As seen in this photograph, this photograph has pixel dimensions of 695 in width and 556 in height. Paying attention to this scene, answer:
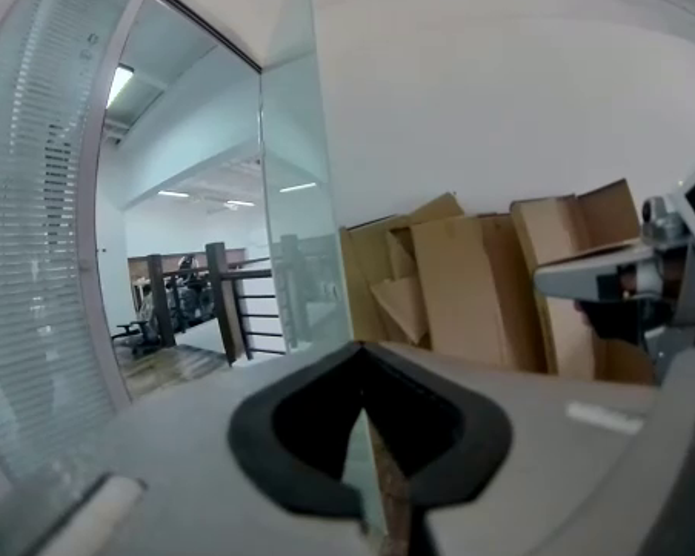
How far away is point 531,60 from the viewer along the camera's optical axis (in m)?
0.75

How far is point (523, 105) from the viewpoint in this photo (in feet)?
2.78

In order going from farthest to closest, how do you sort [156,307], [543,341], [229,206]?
[229,206]
[156,307]
[543,341]

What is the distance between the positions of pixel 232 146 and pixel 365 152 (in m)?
1.25

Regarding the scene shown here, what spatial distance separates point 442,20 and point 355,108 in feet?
3.00

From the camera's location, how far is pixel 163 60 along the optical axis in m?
1.37

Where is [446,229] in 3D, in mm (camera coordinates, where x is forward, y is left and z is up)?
(908, -418, 193)

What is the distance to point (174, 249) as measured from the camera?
116.77 inches

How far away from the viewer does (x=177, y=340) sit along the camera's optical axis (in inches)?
106.01

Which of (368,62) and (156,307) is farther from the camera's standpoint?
(156,307)

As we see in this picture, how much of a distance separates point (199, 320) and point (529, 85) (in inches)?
171.60

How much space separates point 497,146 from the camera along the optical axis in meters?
0.95

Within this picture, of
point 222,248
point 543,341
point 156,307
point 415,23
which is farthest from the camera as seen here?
point 156,307

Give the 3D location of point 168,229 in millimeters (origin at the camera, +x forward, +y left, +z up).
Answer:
(2915, 2704, 614)

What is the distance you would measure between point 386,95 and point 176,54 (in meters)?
2.44

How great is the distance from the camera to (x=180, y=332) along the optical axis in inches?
112.07

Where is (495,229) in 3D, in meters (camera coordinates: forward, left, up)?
(0.859, -0.626, 0.181)

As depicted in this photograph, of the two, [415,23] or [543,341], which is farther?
[415,23]

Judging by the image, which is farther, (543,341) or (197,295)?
(197,295)

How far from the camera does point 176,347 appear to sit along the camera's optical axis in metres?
2.54

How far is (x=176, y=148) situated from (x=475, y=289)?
293.1cm

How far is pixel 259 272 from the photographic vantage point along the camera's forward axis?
1869mm

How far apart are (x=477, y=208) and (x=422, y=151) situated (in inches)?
16.70
